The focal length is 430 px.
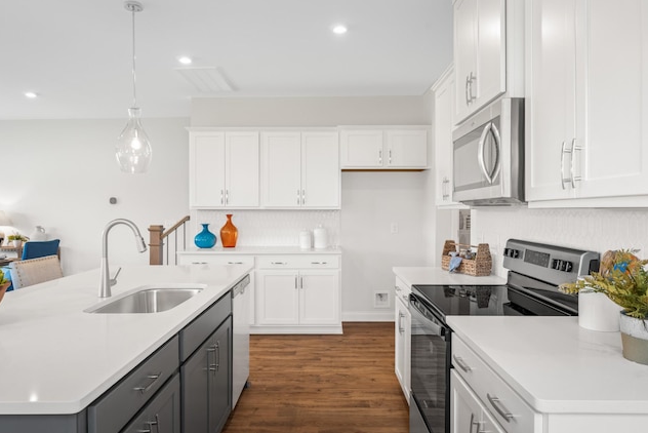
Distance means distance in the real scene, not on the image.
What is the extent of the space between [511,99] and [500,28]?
12.6 inches

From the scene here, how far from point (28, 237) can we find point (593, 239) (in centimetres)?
692

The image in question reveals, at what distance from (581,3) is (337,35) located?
217 cm

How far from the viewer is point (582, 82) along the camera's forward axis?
1358 millimetres

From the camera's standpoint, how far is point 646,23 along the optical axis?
109cm

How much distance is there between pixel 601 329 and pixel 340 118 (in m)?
3.96

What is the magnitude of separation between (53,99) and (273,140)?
2.69 meters

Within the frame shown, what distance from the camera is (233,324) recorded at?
268 centimetres

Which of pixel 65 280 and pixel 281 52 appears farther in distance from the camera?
pixel 281 52

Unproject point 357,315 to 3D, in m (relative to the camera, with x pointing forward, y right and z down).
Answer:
(5.13, 0.40, 1.18)

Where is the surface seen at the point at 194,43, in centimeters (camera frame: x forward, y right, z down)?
(344, -103, -138)

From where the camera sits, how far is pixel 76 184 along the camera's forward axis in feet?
20.4

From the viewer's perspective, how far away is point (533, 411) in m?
1.00

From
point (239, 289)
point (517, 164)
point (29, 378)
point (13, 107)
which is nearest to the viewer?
point (29, 378)

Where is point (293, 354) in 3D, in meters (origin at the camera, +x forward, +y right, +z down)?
(3.99, -0.28, 1.27)

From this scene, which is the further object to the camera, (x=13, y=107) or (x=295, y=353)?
(x=13, y=107)

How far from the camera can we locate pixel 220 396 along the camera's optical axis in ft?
7.82

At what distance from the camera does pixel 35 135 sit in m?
6.20

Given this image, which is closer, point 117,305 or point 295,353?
point 117,305

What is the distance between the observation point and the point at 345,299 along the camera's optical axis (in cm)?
516

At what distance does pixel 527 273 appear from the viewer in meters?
2.22

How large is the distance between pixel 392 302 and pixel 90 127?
15.9 ft

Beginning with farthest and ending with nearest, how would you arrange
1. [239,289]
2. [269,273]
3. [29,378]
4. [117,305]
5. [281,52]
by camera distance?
[269,273] → [281,52] → [239,289] → [117,305] → [29,378]
